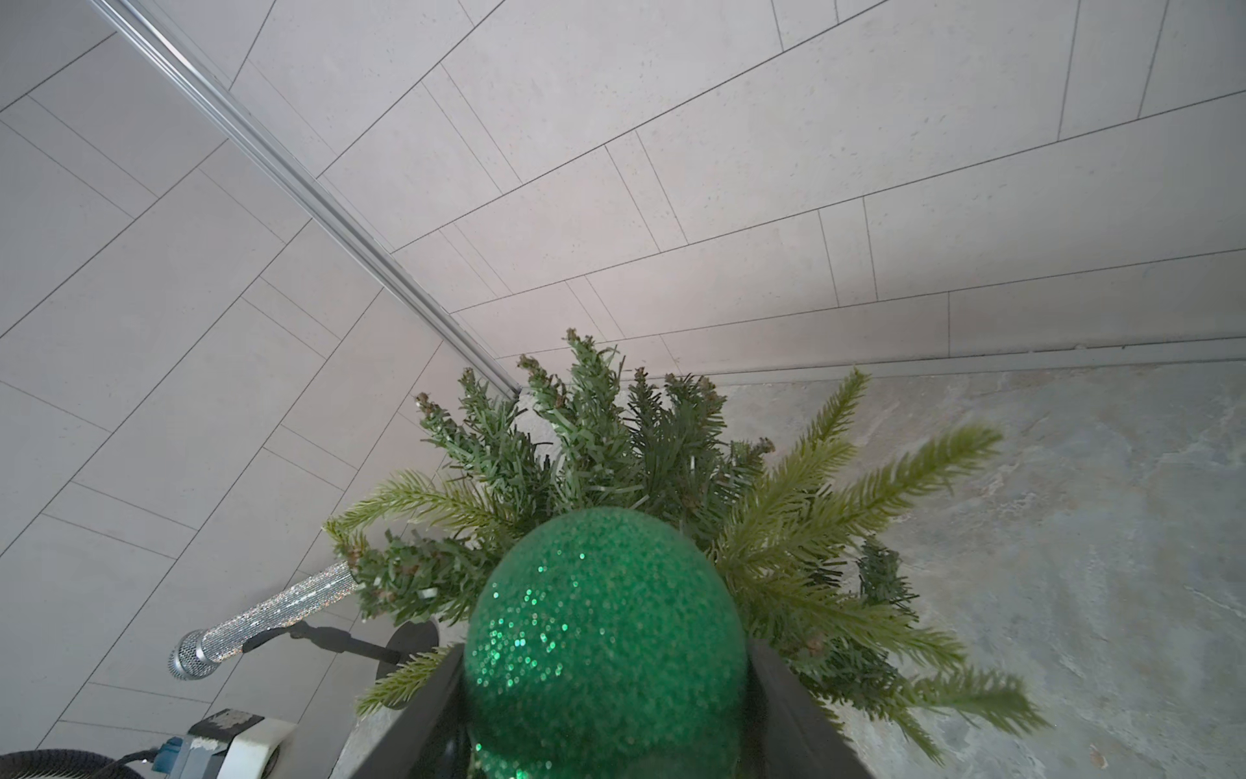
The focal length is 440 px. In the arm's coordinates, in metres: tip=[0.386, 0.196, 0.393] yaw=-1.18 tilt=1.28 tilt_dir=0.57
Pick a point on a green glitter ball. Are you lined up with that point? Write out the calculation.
Green glitter ball: pixel (606, 640)
Spot straight below the gripper: (606, 661)
Offset right in the image: about 0.015 m
Offset up in the image: about -0.005 m (measured in the arm's xy plane; from this camera angle, the point appears above the landing spot)
Image right, in the arm's axes = (cos(yaw), sin(yaw)) = (cos(-1.18), sin(-1.18)) = (0.381, -0.925)
Image up, in the arm's axes = (-sin(yaw), cos(yaw)) = (0.925, 0.381)
Move = offset right * image right + offset up * image up = 0.015 * (0.381, -0.925) + (-0.005) * (0.925, 0.381) = (0.001, -0.016) m
Goal = tip + move = (0.386, 0.196) + (0.001, -0.016) = (0.387, 0.180) m
Length of the move = sqrt(0.001^2 + (-0.016)^2) = 0.016 m
Lined up (within 0.02 m)? 0.016 < 0.02, so yes
